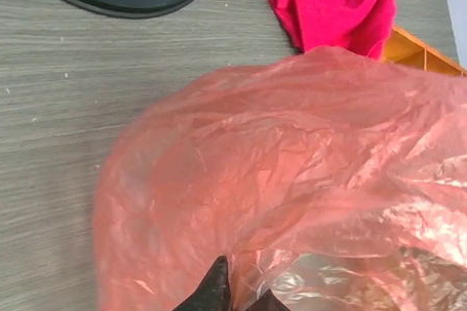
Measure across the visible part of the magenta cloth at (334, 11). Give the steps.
Actual size ≈ 13.0 cm
Edges: (274, 11), (395, 11)
Size in the image = 395 − 274 = 121 px
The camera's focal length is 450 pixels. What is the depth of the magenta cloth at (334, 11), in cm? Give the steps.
Depth = focal length × actual size ÷ size in the image = 450 × 13.0 ÷ 121 = 48.3 cm
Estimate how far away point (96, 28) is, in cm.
34.4
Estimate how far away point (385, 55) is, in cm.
55.0
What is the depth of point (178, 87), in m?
0.38
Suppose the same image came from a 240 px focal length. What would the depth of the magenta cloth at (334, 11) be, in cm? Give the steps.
Depth = focal length × actual size ÷ size in the image = 240 × 13.0 ÷ 121 = 25.8 cm
